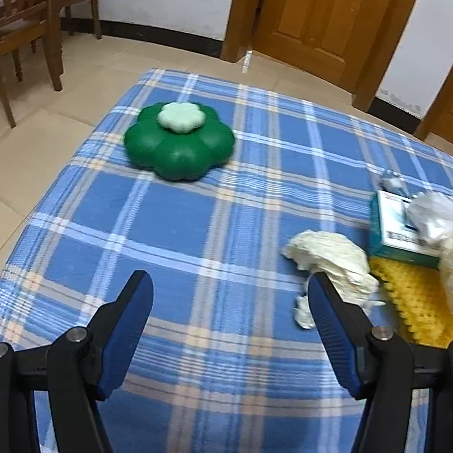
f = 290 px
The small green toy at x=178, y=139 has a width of 0.094 meters.
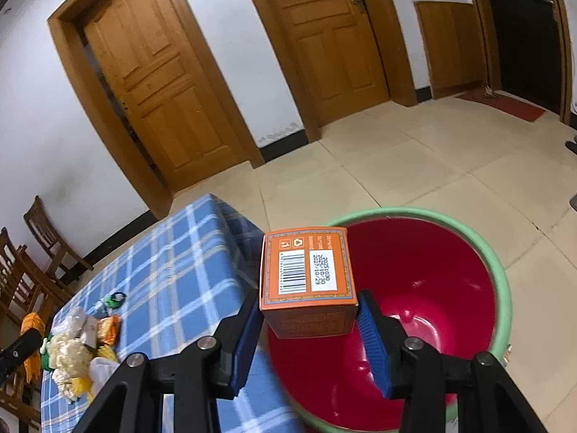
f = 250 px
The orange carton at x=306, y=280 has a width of 0.043 meters.
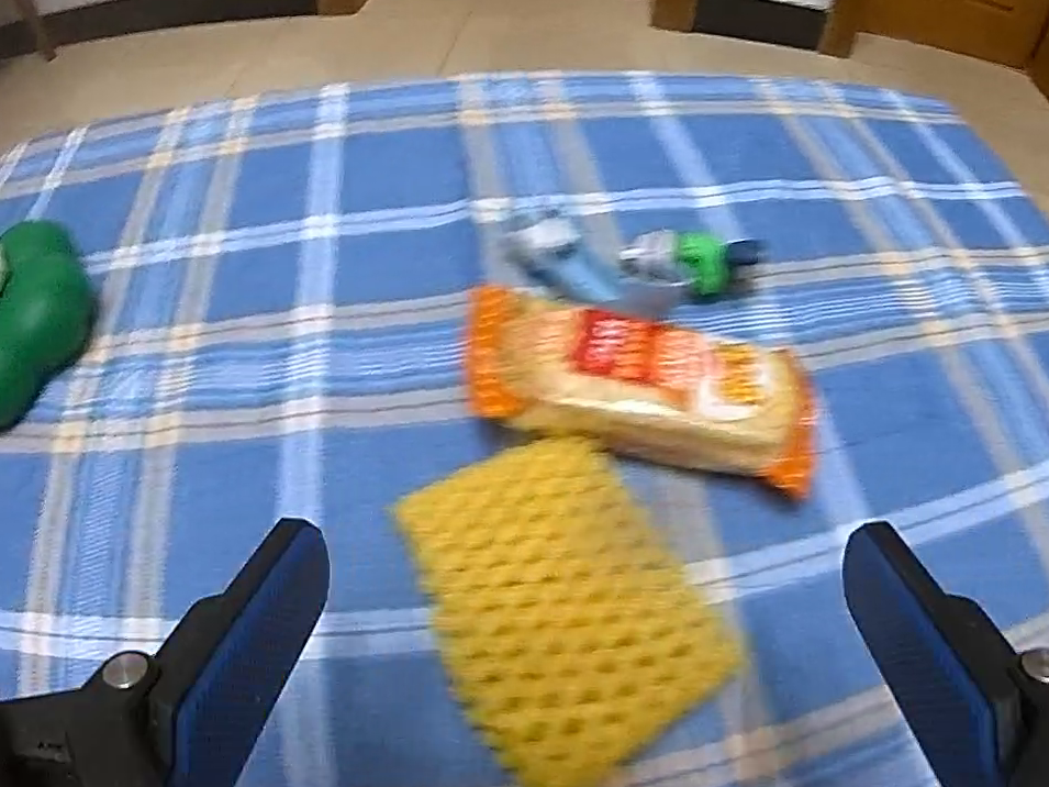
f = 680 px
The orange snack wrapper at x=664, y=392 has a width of 0.038 meters.
